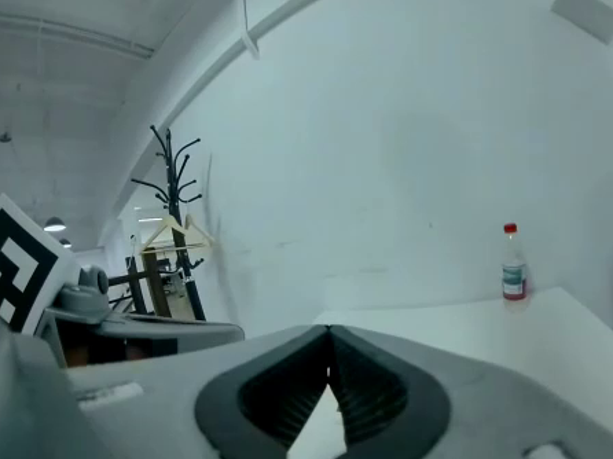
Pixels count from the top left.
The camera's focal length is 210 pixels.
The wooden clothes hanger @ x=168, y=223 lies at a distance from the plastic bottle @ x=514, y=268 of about 130.2 cm.
